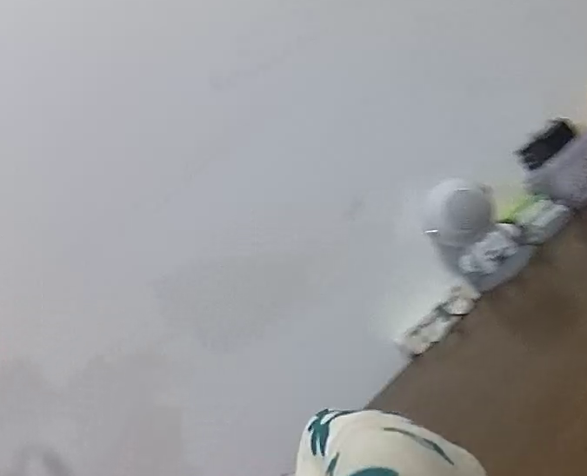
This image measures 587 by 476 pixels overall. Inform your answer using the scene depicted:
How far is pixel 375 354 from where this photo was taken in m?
0.761

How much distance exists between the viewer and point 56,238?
2.502ft

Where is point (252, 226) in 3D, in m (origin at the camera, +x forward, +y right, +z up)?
(0.779, -0.049, 0.015)

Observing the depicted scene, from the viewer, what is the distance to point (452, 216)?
0.723m

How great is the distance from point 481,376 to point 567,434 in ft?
0.619

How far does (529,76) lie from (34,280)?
0.685 meters

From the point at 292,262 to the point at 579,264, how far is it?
0.345 m

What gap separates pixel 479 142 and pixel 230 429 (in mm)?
474

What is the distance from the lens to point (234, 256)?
77.2 centimetres

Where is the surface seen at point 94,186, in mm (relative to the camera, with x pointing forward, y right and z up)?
(776, -245, 74)

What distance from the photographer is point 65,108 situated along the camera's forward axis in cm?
79.0

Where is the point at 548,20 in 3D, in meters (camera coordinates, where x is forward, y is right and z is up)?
(0.855, 0.340, 0.335)

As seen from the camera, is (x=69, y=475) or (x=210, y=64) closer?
(x=69, y=475)

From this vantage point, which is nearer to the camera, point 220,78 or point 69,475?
point 69,475

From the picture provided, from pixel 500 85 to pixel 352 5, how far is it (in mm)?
224

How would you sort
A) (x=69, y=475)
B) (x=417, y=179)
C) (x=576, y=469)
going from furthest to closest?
(x=417, y=179)
(x=69, y=475)
(x=576, y=469)

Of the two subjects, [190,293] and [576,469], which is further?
[190,293]

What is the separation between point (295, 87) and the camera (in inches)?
32.00

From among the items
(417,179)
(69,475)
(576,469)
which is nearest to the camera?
(576,469)

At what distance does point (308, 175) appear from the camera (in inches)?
31.27

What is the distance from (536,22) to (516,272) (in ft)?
1.319

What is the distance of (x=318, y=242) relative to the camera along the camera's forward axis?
78.1 cm

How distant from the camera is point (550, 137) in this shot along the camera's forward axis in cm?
75.7
